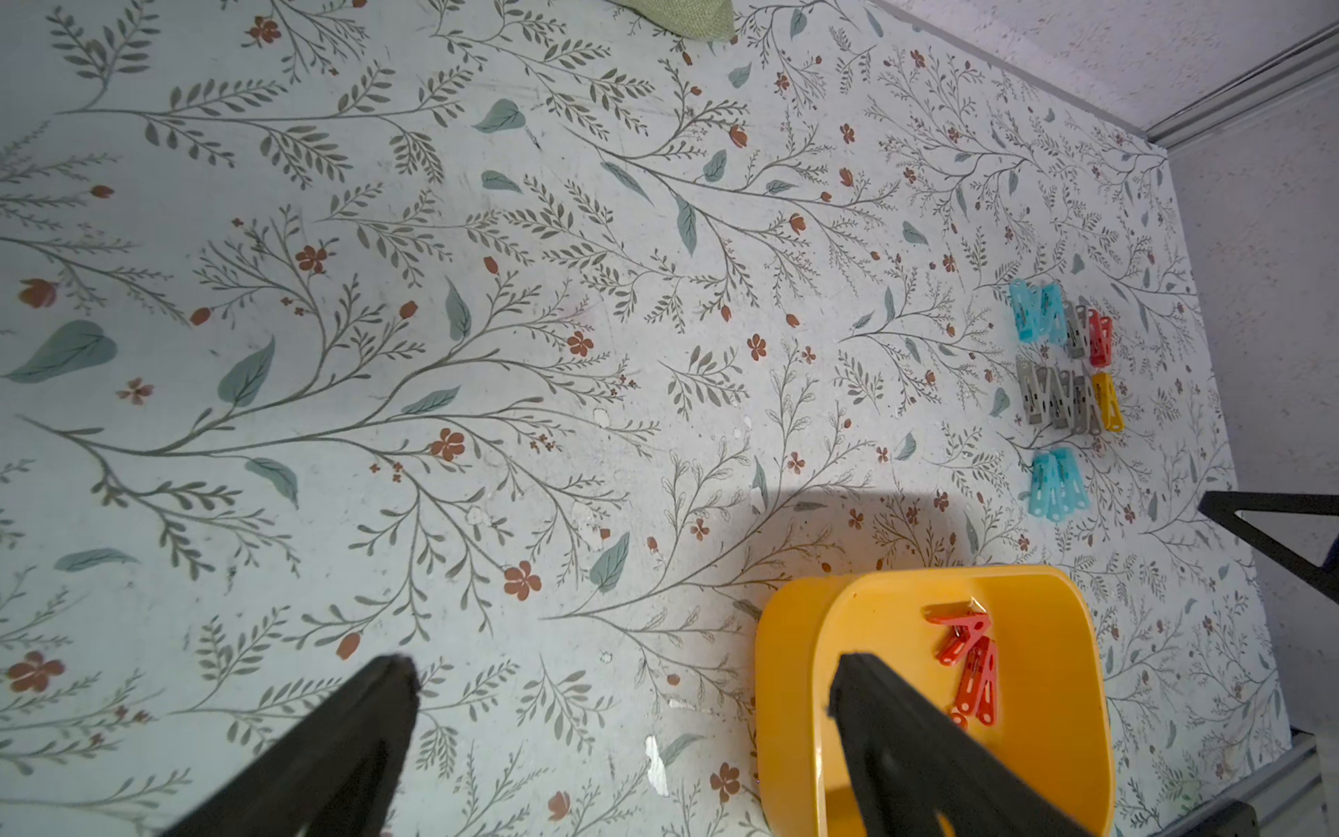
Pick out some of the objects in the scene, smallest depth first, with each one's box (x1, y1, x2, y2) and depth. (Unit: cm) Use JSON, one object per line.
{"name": "yellow plastic container", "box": [755, 566, 1115, 837], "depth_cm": 34.0}
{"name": "red clothespin", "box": [953, 636, 994, 718], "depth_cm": 34.8}
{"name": "red clothespin", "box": [928, 612, 992, 666], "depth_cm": 35.1}
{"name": "red clothespin", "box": [976, 638, 999, 726], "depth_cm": 35.7}
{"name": "light blue clothespin", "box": [1029, 451, 1063, 522], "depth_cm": 42.4}
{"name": "gray clothespin", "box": [1016, 356, 1049, 425], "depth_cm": 44.2}
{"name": "light blue clothespin", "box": [1052, 448, 1091, 514], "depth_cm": 44.6}
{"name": "gray clothespin", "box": [1047, 368, 1074, 429], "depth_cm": 45.7}
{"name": "light blue clothespin", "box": [1009, 279, 1045, 343], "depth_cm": 45.8}
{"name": "gray clothespin", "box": [1073, 375, 1103, 435], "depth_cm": 46.7}
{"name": "light blue clothespin", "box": [1038, 283, 1068, 347], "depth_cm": 47.8}
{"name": "gray clothespin", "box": [1064, 301, 1090, 359], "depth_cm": 48.7}
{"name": "yellow clothespin", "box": [1092, 372, 1124, 432], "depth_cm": 49.5}
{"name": "red clothespin", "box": [1089, 309, 1113, 368], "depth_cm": 50.9}

